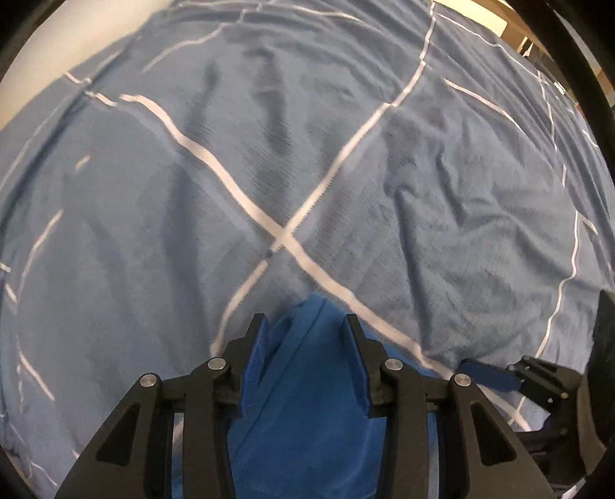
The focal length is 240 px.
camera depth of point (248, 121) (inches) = 6
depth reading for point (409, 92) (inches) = 7
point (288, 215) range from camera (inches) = 6
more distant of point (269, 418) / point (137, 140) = point (137, 140)
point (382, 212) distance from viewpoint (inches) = 7
